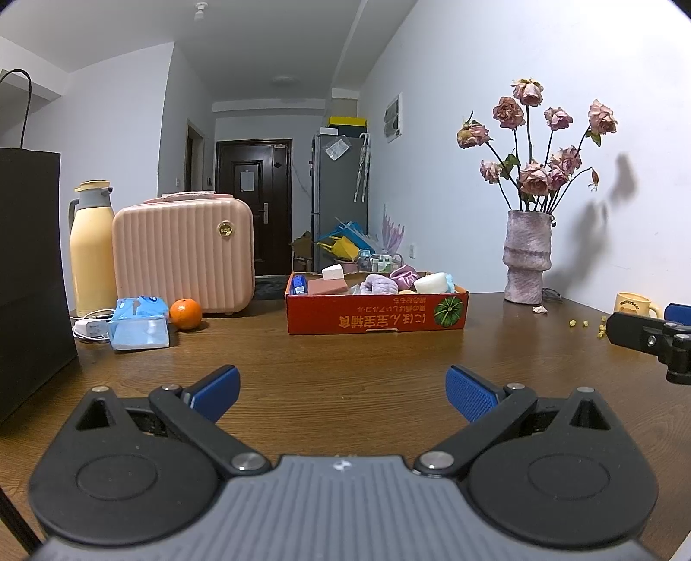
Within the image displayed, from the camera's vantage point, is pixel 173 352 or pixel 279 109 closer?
pixel 173 352

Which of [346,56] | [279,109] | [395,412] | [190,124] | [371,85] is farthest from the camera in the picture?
[279,109]

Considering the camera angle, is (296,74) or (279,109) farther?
(279,109)

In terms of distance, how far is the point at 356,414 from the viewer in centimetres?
32.0

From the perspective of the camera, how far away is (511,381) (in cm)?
37.5

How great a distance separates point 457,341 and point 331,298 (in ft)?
0.732

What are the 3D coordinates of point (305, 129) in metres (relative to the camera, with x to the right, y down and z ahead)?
(-0.578, -2.422, 4.479)

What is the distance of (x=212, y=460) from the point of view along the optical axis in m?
0.061

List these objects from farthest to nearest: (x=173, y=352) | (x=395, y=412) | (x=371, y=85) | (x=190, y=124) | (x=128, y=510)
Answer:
(x=190, y=124), (x=371, y=85), (x=173, y=352), (x=395, y=412), (x=128, y=510)

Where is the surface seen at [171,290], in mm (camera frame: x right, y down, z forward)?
(-344, 3, 582)

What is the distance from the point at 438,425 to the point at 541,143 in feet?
3.313

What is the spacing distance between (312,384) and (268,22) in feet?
9.841

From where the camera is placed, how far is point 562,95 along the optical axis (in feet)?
2.286

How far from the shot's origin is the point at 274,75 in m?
3.216

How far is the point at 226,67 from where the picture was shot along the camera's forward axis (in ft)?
9.379

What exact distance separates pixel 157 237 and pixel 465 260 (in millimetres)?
1319

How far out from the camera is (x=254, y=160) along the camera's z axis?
14.700 feet

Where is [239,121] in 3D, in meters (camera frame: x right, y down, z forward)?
(-1.584, -2.533, 4.257)

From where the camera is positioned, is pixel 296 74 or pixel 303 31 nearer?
pixel 303 31

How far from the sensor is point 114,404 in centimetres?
7.2

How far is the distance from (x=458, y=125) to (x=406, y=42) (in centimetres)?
112.5

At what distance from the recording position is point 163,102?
2188 millimetres

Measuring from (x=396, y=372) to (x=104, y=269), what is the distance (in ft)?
2.057
